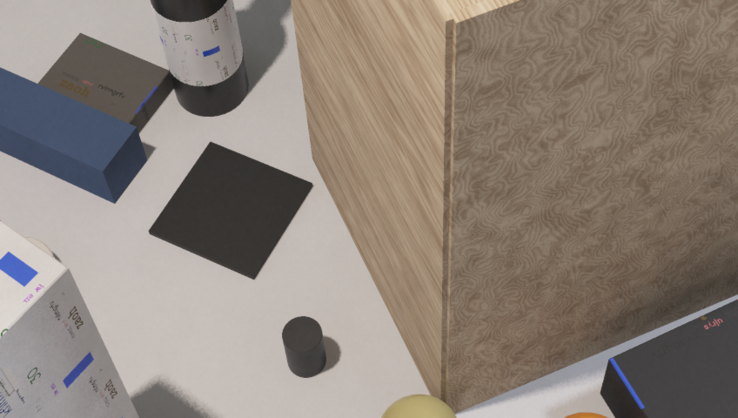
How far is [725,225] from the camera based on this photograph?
83.1 centimetres

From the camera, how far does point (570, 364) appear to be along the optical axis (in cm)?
91.3

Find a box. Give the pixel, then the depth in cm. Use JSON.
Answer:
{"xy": [110, 80], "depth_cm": 103.9}

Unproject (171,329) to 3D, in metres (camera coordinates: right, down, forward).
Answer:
(-0.142, 0.087, 0.942)

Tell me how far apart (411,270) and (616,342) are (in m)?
0.189

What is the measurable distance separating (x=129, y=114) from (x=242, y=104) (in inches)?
3.59

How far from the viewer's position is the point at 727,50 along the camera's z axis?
659 mm

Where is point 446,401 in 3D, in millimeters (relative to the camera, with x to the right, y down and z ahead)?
(52, 130, 877)

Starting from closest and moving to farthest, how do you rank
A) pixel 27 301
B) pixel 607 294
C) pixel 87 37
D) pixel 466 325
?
pixel 27 301 → pixel 466 325 → pixel 607 294 → pixel 87 37

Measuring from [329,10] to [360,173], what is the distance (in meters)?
0.132

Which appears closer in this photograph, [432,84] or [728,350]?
[432,84]

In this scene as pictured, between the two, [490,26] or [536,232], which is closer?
[490,26]

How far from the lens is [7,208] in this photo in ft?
3.294

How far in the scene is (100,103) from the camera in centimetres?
102.7

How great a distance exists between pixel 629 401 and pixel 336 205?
0.272 meters

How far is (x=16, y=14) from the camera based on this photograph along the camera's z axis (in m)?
1.111

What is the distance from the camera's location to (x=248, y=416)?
90.3cm

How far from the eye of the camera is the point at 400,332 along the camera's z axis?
92.6 cm
